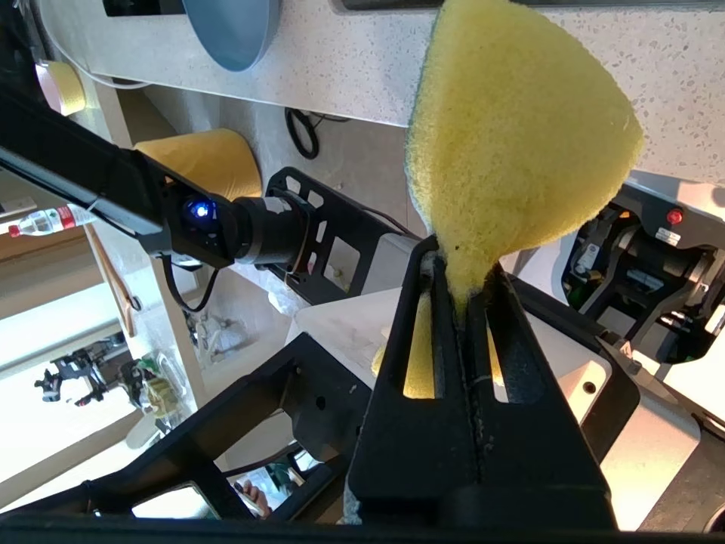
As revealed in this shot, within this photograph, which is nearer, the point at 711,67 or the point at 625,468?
the point at 711,67

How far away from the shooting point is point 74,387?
422.1 cm

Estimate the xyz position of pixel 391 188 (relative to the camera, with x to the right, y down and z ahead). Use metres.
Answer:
(0.110, -0.308, 1.799)

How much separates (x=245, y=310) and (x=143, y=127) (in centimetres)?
124.3

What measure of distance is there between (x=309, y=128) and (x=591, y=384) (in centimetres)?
176.6

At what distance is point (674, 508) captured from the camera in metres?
0.384

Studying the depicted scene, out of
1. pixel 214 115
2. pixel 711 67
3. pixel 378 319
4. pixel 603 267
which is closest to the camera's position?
pixel 711 67

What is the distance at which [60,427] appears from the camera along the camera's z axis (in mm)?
4135

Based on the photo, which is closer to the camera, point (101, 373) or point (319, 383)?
point (319, 383)

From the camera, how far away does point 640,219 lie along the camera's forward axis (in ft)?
3.024

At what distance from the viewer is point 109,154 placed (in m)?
0.487

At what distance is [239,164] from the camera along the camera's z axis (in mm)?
2312

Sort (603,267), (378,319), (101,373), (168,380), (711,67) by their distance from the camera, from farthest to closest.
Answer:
(101,373)
(168,380)
(603,267)
(378,319)
(711,67)

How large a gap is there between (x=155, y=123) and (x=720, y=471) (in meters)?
3.183

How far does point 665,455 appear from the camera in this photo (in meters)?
0.380

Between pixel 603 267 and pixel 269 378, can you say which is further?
pixel 603 267

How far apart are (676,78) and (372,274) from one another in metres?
0.371

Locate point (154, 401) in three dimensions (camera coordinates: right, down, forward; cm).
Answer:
(-64.6, 40.5, 159.4)

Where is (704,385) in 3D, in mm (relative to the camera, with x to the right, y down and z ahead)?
(699, 233, 937)

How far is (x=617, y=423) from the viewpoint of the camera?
0.407 meters

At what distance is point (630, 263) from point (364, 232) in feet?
2.223

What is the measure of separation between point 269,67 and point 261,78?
0.027m

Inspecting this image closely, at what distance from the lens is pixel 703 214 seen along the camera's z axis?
83.0 cm
